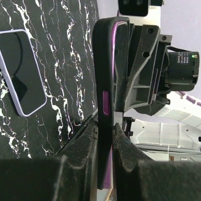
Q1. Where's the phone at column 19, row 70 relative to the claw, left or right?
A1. left

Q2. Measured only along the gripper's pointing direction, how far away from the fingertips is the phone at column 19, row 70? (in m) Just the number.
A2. 0.167

